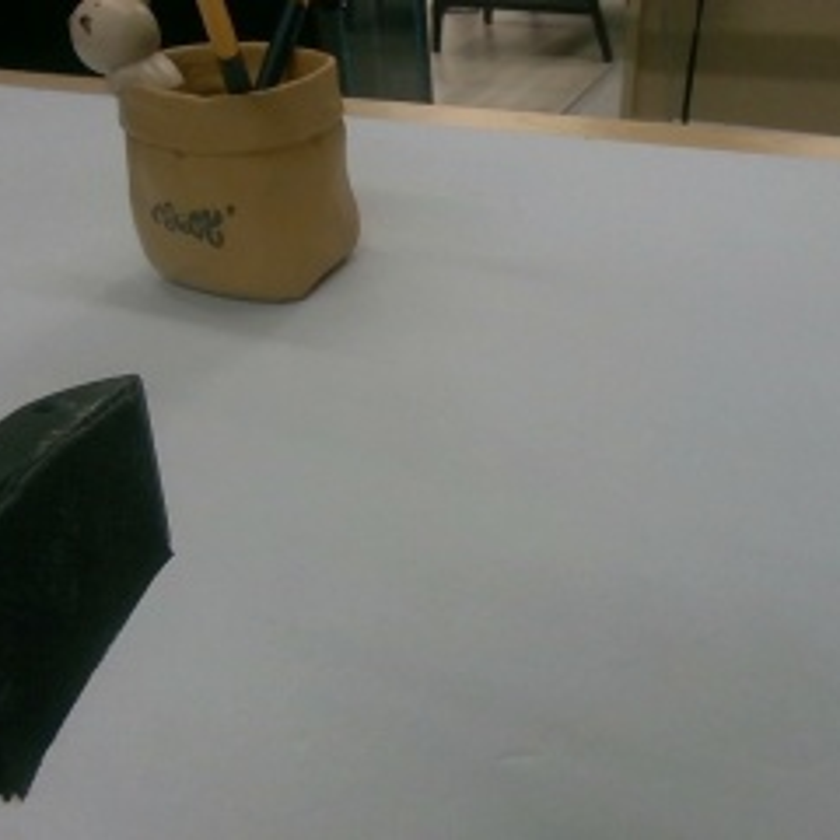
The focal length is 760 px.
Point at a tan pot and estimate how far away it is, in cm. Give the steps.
Pixel: (236, 159)
Opposite edges: (132, 185), (344, 161)
Apparent size = √((344 - 132)² + (185 - 161)²) = 213 px
Actual size ≈ 7.7 cm
Distance from the camera = focal length · actual size / apparent size = 760 · 7.7 / 213 = 27.5 cm
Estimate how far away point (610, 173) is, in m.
0.38
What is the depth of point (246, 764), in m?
0.15
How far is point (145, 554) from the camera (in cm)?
8.5
